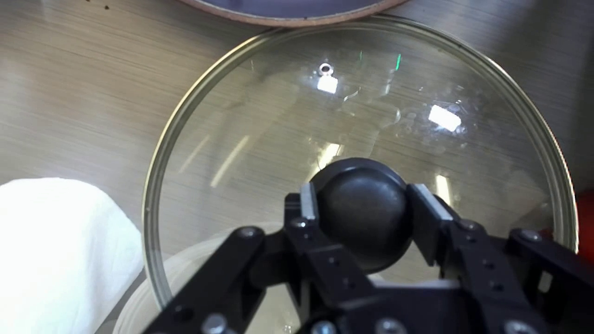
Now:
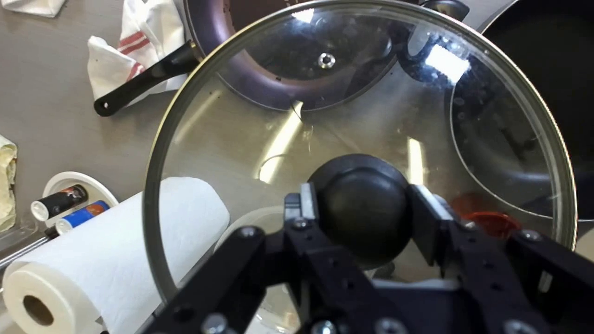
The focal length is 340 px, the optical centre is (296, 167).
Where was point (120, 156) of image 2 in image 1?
out of view
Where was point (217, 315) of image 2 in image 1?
on the gripper
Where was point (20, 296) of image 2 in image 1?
out of view
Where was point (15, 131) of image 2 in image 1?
out of view
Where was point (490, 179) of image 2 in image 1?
out of view
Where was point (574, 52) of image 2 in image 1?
out of view
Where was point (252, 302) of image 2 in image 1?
on the gripper
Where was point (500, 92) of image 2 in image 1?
moved
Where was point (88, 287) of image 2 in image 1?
out of view
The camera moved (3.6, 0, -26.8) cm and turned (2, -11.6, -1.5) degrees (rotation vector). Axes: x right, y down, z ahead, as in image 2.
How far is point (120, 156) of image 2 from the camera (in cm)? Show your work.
Match in image 1: out of view, so can't triangulate
Depth by eye ≈ 65.7 cm
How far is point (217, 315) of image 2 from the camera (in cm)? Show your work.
Match in image 1: it moves with the camera, so can't triangulate
Depth by eye ≈ 8.4 cm
